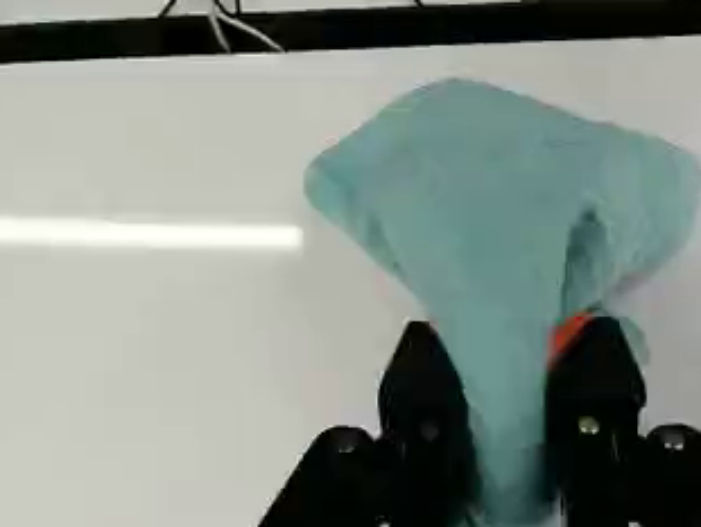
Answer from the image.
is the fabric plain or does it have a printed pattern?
Plain, no visible print

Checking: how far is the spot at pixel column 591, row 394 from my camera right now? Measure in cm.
Close to 12.3 cm.

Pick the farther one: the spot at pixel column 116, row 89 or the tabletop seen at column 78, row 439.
Looks like the spot at pixel column 116, row 89.

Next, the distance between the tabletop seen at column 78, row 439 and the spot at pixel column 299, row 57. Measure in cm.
~22.8 cm

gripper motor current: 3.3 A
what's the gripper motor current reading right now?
The gripper motor current reads 3.3 A.

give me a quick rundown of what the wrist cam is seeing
A black two-finger gripper is at the bottom of the view with a bunched teal cloth between its fingers. The cloth is over a glossy white surface that shows a bright streak of reflected light. A dark strip and a few cables run along the top edge.

